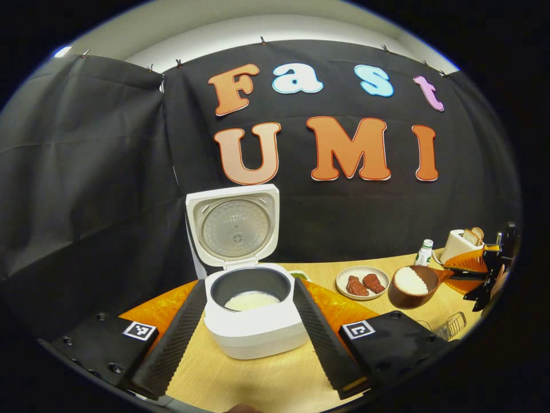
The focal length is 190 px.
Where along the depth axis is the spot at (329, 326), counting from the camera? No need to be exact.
Approx. 7 centimeters.
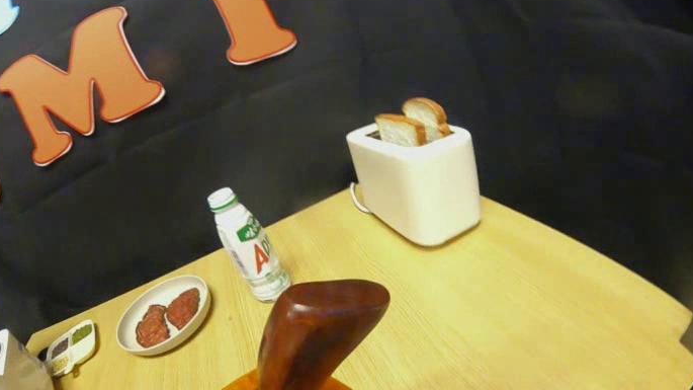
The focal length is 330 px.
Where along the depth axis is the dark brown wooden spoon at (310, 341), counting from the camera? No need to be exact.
Approx. 7 centimeters.
